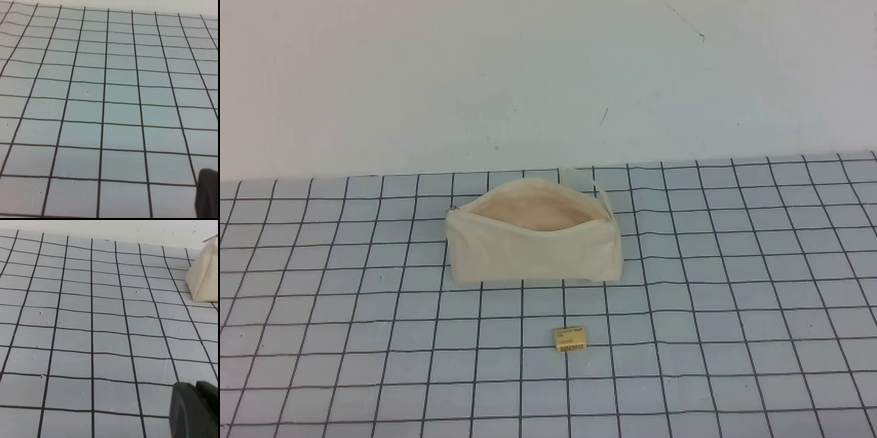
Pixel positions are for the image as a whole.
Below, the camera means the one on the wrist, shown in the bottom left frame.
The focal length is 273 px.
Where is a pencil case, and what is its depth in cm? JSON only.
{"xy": [212, 270], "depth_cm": 48.0}
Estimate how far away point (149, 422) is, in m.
0.323
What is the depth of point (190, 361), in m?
0.403
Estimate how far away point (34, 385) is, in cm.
34.1
